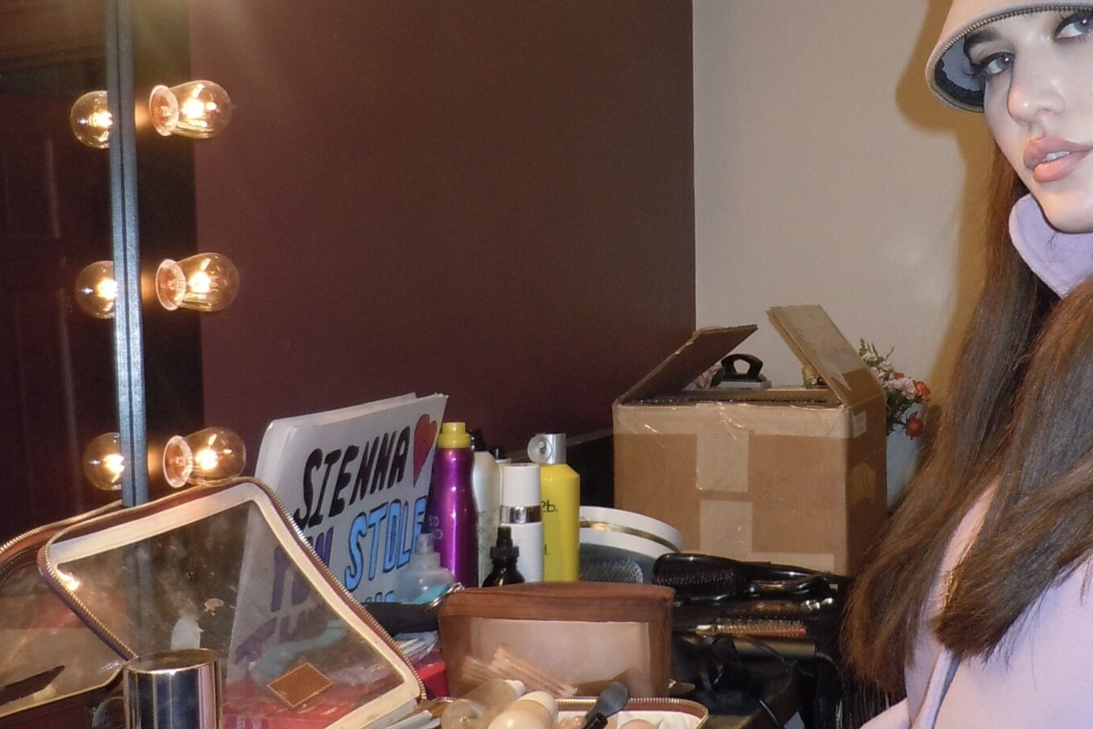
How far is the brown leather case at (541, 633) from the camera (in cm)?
146.3
